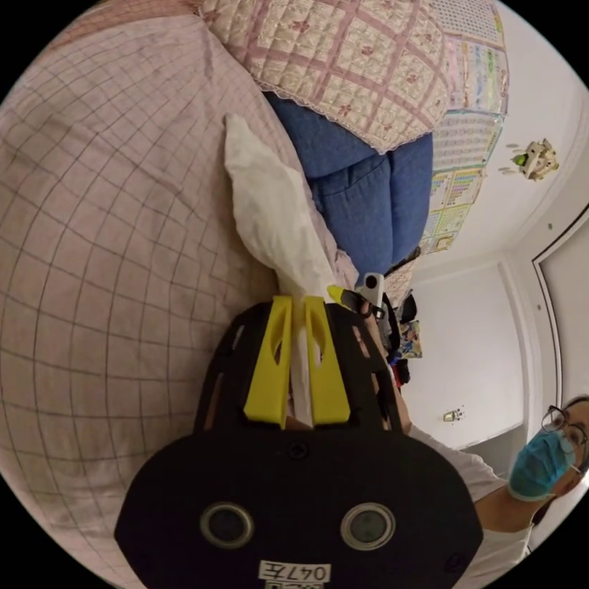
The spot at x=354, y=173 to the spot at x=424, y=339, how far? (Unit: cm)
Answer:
Somewhere around 359.6 centimetres.
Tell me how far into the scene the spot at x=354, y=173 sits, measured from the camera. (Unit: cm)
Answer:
It's roughly 84.5 centimetres from the lens.
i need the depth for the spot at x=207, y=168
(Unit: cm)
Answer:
It's about 23.0 centimetres away.
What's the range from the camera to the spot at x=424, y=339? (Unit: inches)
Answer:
129.2 inches from the camera.
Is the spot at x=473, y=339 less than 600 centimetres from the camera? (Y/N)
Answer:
Y
